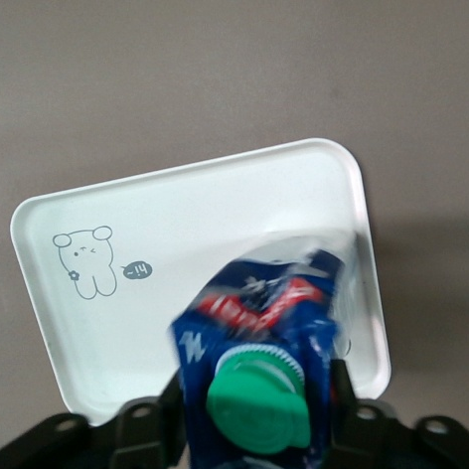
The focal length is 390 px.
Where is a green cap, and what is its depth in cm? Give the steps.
Pixel: (255, 401)
Edge pixels: (258, 345), (258, 453)
Apparent size = 453 − 345 = 108 px
Actual size ≈ 3.5 cm
Depth = focal length × actual size ÷ apparent size = 390 × 3.5 ÷ 108 = 12.6 cm
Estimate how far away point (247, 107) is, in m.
0.297
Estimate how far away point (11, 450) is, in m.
0.099
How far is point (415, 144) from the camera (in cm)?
28.5
